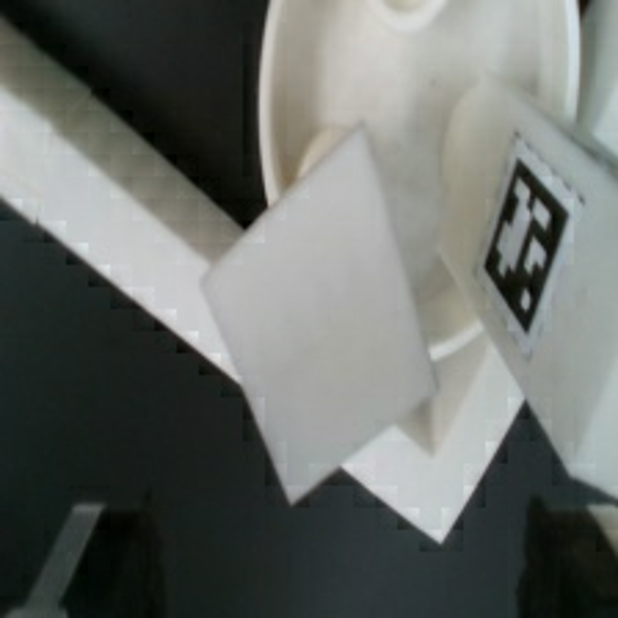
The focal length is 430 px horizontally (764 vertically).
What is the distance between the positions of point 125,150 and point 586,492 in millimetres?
231

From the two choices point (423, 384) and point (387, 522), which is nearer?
point (423, 384)

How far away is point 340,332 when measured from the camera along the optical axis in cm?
8.6

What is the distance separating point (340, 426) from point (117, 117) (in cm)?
12.3

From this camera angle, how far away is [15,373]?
19.6 cm

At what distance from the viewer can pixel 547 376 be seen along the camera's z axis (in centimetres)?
10.7

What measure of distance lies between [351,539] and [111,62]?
0.544ft

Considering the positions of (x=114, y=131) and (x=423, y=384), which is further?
(x=114, y=131)

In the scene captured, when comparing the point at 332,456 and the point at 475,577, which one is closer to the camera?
the point at 332,456

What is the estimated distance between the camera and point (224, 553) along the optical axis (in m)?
0.23

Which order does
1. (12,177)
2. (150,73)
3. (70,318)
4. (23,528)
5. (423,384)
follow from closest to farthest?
(423,384) → (12,177) → (150,73) → (70,318) → (23,528)

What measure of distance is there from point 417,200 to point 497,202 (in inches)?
1.75

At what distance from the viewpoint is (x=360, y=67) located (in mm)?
157

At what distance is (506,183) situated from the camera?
125 millimetres

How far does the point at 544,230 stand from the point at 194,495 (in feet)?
0.56

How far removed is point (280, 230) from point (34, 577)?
221 millimetres

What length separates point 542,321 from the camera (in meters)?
0.11

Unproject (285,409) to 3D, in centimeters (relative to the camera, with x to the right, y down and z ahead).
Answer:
(-0.6, 1.2, 9.0)

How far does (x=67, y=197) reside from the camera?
0.14m

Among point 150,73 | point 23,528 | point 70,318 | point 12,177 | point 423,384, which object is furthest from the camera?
point 23,528

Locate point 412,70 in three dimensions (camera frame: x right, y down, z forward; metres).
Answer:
(0.036, -0.047, 0.157)

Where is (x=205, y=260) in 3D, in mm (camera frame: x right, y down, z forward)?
(-38, -9, 153)

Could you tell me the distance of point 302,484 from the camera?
0.312ft
